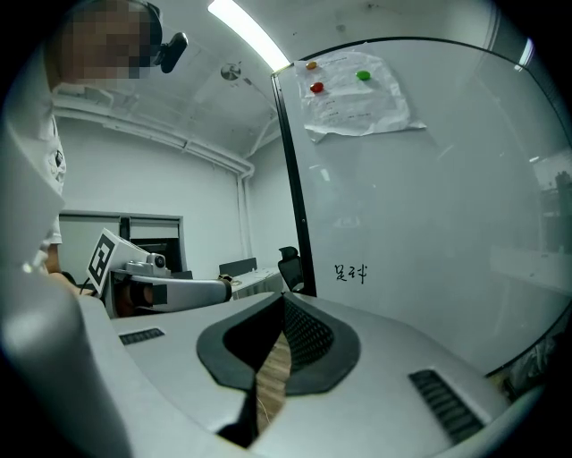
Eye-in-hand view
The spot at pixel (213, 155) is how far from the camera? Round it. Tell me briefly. Roughly 2.0 meters.
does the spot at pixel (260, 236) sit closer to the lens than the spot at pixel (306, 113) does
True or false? False.
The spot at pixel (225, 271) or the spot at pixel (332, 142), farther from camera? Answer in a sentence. I'd go with the spot at pixel (225, 271).
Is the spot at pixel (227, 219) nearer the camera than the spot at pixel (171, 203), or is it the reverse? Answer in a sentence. The closer one is the spot at pixel (171, 203).
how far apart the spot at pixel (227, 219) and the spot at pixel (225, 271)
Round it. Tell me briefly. Estimated: 1.0 meters.
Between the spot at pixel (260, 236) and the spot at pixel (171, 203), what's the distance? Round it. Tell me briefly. Straight line: 1.7 meters.
